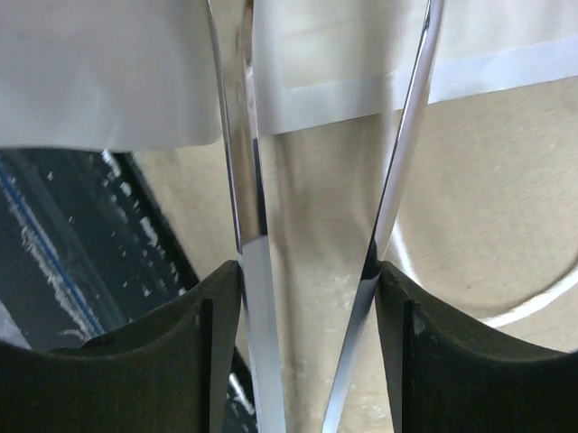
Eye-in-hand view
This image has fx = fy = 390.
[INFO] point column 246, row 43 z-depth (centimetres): 14.6
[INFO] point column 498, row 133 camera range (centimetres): 13.4
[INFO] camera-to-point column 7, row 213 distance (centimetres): 20.1
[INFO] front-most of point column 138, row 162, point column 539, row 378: point column 539, row 378
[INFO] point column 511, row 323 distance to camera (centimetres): 15.4
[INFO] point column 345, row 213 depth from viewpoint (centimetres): 16.0
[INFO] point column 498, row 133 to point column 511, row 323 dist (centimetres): 7.8
